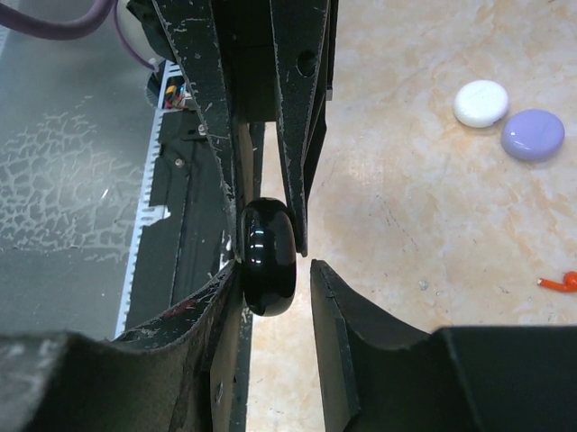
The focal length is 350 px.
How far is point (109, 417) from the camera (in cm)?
4.0
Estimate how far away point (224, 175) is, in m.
0.146
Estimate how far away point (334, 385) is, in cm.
8.6
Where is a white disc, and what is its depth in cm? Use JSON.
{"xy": [481, 101], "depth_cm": 33.8}
